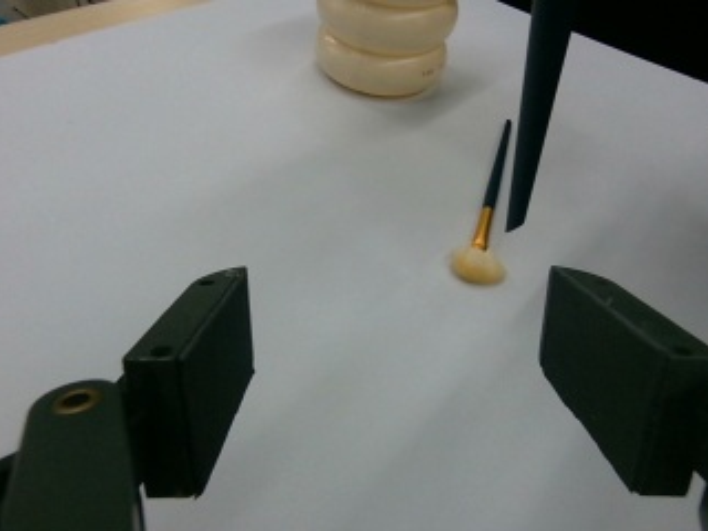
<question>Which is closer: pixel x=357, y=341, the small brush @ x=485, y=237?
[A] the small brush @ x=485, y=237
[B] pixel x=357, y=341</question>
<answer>B</answer>
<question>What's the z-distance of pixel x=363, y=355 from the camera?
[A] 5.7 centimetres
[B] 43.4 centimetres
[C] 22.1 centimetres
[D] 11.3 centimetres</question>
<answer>C</answer>
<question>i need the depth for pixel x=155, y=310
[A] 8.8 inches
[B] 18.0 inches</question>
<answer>A</answer>
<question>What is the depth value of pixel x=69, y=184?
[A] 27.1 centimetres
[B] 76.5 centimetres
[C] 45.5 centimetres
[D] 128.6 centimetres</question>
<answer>A</answer>
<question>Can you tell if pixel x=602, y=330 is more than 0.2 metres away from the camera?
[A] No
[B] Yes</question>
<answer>A</answer>
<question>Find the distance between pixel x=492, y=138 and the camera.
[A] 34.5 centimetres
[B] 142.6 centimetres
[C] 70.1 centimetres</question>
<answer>A</answer>
